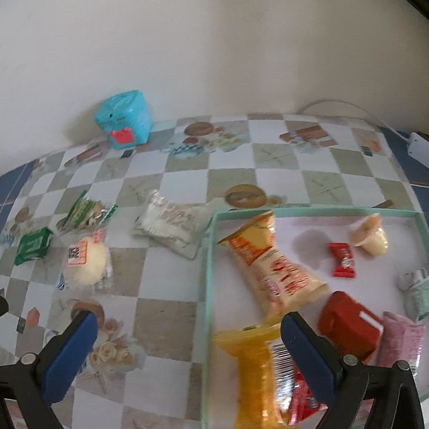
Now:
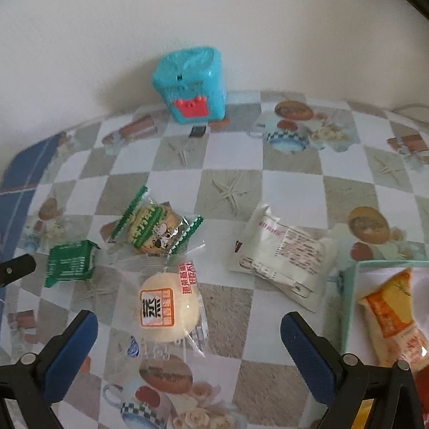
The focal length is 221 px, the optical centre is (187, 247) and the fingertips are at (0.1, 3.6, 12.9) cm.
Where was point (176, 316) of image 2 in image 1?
[88, 257]
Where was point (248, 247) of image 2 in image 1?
[141, 217]
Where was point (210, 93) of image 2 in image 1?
[132, 124]
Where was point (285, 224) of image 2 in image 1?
[168, 200]
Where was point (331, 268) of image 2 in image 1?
[206, 228]
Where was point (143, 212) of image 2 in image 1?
[81, 205]
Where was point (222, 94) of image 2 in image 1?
[142, 124]
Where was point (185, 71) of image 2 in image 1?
[115, 110]
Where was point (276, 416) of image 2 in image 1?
[169, 348]
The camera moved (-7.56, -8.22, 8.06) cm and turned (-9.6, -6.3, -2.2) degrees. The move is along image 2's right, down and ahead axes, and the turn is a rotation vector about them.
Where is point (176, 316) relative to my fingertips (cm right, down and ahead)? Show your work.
Match in image 1: (88, 257)
Lens distortion: small
With the camera's turn undone = (88, 257) rotated by (9.6, 6.3, 2.2) degrees = (116, 217)
Parallax in y = 217 − 316 = -99 px
Pixels from centre = 217 − 247 = -30 px
Depth = (focal length × move down − pixels from centre × move ahead) / parallax = (221 × (-8.22) − (-30) × 8.06) / (-99) = (-1816.62 − (-241.8)) / (-99) = -1574.82 / (-99) = 15.9 cm
Right of the camera ≈ -0.8 cm
Down from the camera ≈ 5.2 cm
Offset = (right, down, depth) − fingertips = (-0.8, 5.2, 15.9) − (0.1, 3.6, 12.9) = (-0.9, 1.6, 3.0) cm
Between the fingers? no
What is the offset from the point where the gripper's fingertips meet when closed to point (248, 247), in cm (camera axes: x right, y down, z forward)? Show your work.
Match in image 1: (141, 217)
Lens distortion: small
With the camera's turn undone = (141, 217) rotated by (9.6, 6.3, 2.2) degrees = (167, 178)
Parallax in x = 167 − 248 = -81 px
Pixels from centre = 167 − 187 = -20 px
Depth = (focal length × move right − pixels from centre × move ahead) / parallax = (221 × (-7.56) − (-20) × 8.06) / (-81) = (-1670.76 − (-161.2)) / (-81) = -1509.56 / (-81) = 18.6 cm
Right of the camera ≈ 5.3 cm
Down from the camera ≈ 0.0 cm
Offset = (right, down, depth) − fingertips = (5.3, 0.0, 18.6) − (0.1, 3.6, 12.9) = (5.2, -3.6, 5.7) cm
Between the fingers? no
